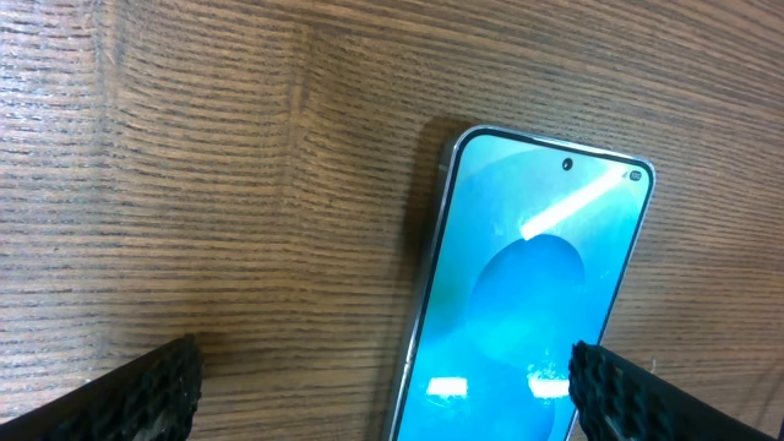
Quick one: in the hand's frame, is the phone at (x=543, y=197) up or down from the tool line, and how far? You'd move 1.2in up.
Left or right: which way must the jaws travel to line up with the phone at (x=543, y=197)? Right for the phone at (x=543, y=197).
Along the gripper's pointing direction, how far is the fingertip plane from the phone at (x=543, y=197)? Something like 1.3in.
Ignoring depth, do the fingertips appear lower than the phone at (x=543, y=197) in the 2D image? Yes.
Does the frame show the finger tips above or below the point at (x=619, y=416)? In the frame, the finger tips are above the point at (x=619, y=416).
